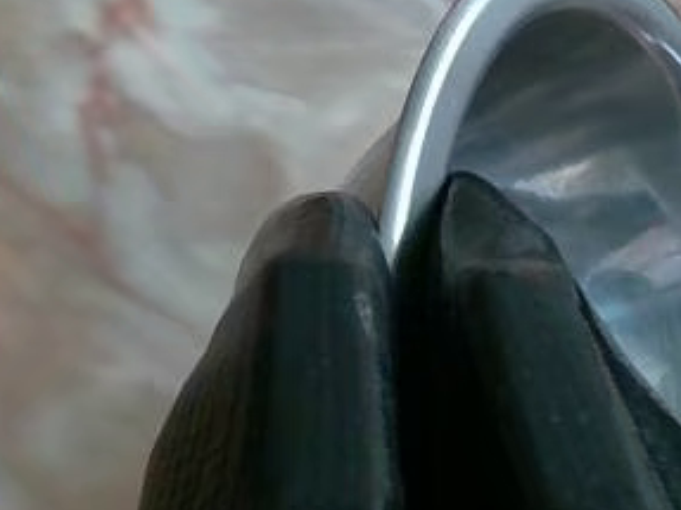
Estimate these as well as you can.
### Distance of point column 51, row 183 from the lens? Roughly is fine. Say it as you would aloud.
Eleven inches.

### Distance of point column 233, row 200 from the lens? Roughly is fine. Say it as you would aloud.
Twelve inches.

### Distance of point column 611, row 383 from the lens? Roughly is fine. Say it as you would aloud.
Three inches.

